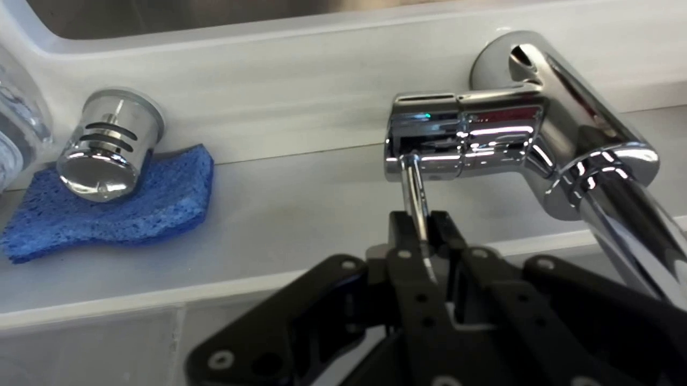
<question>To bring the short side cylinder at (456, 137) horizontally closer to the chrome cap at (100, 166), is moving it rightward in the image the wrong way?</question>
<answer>yes</answer>
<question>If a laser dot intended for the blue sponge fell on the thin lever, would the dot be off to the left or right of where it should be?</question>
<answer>right</answer>
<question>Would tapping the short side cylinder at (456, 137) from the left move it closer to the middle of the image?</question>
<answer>no</answer>
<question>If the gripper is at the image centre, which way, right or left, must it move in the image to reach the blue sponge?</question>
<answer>left</answer>
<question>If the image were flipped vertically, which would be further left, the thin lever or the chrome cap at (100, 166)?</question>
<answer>the chrome cap</answer>
